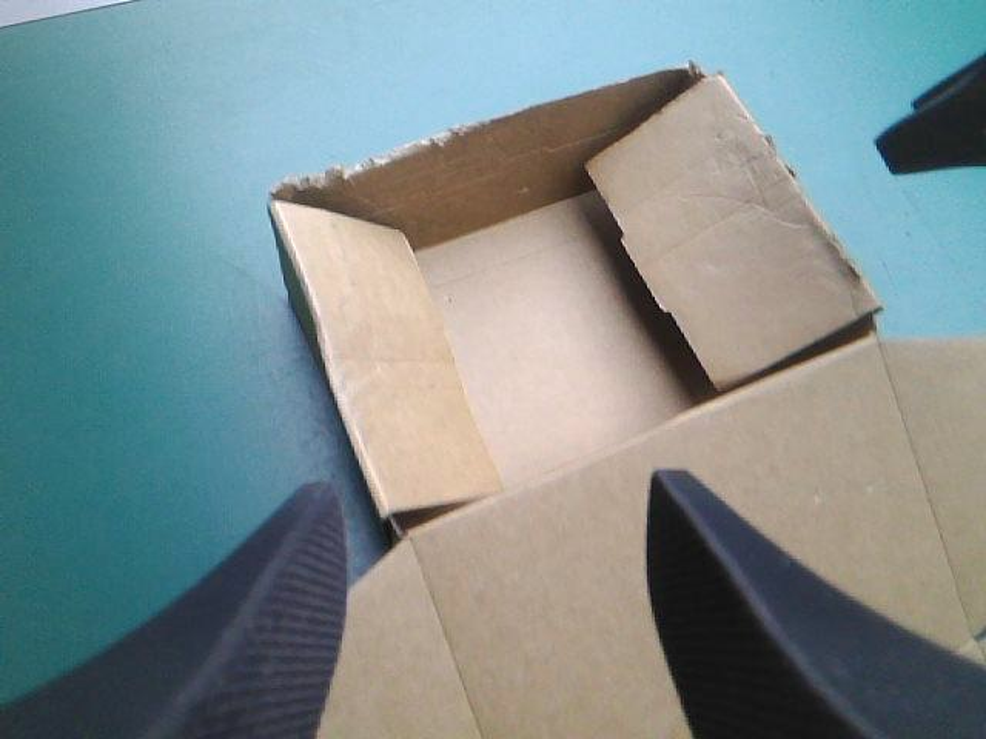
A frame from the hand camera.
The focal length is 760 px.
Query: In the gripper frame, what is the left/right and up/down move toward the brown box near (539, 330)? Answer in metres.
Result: Right by 0.036 m / down by 0.100 m
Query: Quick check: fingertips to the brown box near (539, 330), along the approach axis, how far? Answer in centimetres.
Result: Roughly 35.5 cm
